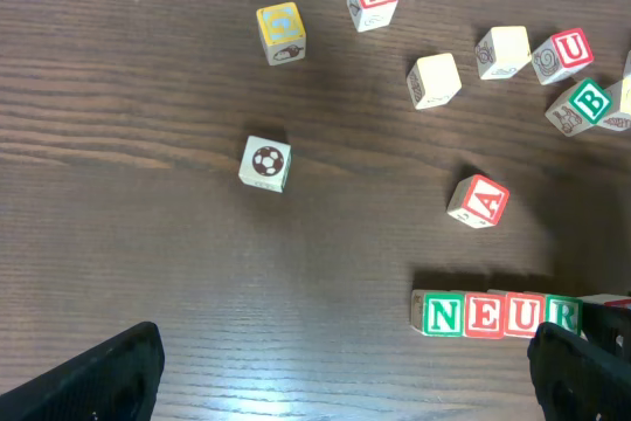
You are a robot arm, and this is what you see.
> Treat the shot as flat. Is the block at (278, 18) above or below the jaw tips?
above
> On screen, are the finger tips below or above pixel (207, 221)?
below
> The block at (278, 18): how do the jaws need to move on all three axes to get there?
0.047 m left; 0.077 m up; 0.240 m forward
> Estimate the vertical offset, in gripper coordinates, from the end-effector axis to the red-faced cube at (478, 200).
0.044 m down
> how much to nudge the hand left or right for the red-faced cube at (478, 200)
0.100 m right
